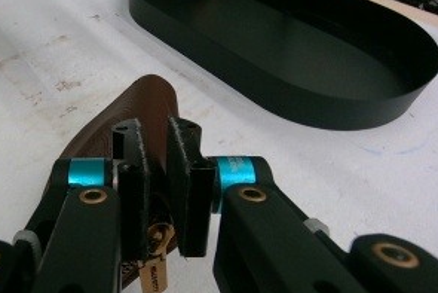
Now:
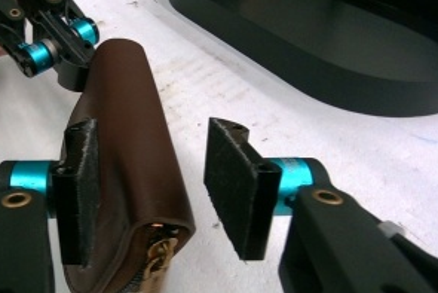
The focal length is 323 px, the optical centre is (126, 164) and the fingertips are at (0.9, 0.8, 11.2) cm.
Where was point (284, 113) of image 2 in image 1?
[247, 130]
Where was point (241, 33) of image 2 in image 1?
[202, 50]
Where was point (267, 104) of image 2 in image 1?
[231, 121]
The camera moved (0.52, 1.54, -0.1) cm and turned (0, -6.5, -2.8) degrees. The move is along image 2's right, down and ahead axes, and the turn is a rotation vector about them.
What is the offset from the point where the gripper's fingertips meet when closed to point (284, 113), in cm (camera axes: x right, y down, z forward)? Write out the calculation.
Same point in image 1: (247, 130)
Lens distortion: small
Corrected for the turn = (247, 130) rotated by (0, 6.5, 2.8) degrees = (292, 135)
Shift in y = 135 - 113 = 22 px
Pixels from centre = 135 - 164 = -29 px
Depth = (focal length · move down - pixels from centre · move ahead) / shift = (323 · 1.54 - (-29) · (-0.1)) / 22 = (497.42 - 2.9) / 22 = 494.52 / 22 = 22.5 cm
Right of the camera = (x - centre x) · depth / focal length = (284 - 126) · 22.5 / 323 = 11.0 cm
Down from the camera = (y - centre y) · depth / focal length = (113 - 164) · 22.5 / 323 = -3.6 cm
From the fingertips = (right, down, depth) - fingertips = (11.0, -3.6, 22.5) - (0.9, 0.8, 11.2) = (10.1, -4.4, 11.3) cm
Between the fingers? no
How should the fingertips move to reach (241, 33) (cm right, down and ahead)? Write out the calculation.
Same point in image 1: (202, 50)
Lens distortion: small
Corrected for the turn = (202, 50) rotated by (0, 6.5, 2.8) degrees = (248, 51)
Shift in y = 51 - 33 = 18 px
Pixels from centre = 51 - 164 = -113 px
Depth = (focal length · move down - pixels from centre · move ahead) / shift = (323 · 1.54 - (-113) · (-0.1)) / 18 = (497.42 - 11.3) / 18 = 486.12 / 18 = 27.0 cm
Right of the camera = (x - centre x) · depth / focal length = (241 - 126) · 27.0 / 323 = 9.6 cm
Down from the camera = (y - centre y) · depth / focal length = (33 - 164) · 27.0 / 323 = -11.0 cm
From the fingertips = (right, down, depth) - fingertips = (9.6, -11.0, 27.0) - (0.9, 0.8, 11.2) = (8.7, -11.8, 15.8) cm
Between the fingers? no
